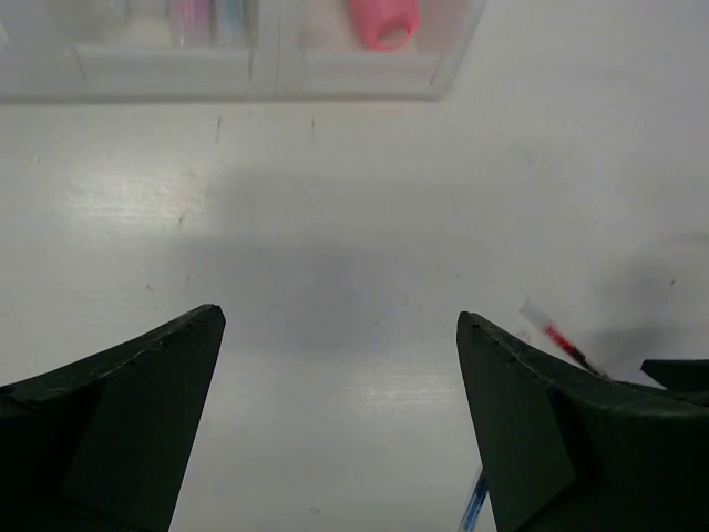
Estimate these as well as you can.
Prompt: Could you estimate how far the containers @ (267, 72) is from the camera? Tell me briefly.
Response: Depth: 26.2 cm.

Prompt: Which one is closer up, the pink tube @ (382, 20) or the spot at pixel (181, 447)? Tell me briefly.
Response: That's the spot at pixel (181, 447).

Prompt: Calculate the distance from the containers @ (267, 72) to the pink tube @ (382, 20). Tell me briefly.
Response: Roughly 8.3 cm in a straight line.

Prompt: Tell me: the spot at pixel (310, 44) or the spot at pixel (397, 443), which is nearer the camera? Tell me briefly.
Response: Looks like the spot at pixel (310, 44).

